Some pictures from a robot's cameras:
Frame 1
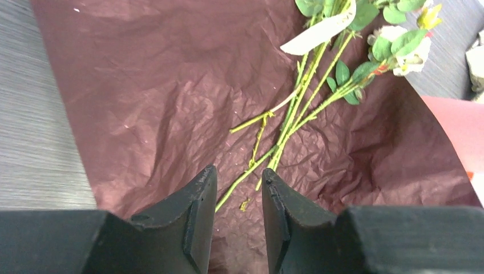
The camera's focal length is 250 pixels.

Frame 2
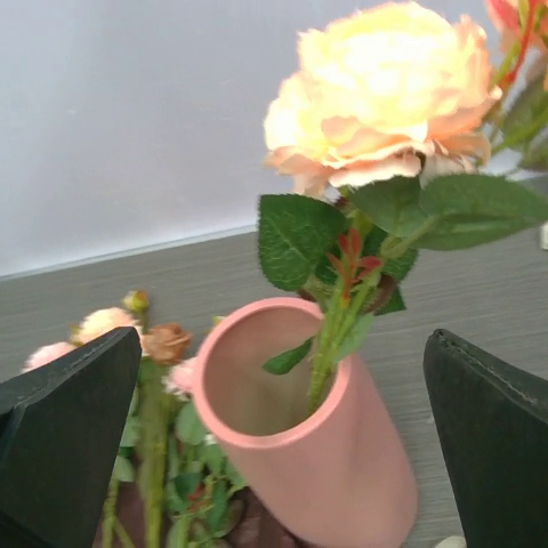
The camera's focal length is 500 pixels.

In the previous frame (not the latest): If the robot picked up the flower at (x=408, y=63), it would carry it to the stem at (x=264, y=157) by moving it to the left in the frame.
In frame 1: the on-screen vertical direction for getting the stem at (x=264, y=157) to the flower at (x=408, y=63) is up
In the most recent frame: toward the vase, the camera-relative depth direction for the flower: farther
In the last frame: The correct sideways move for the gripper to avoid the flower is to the left.
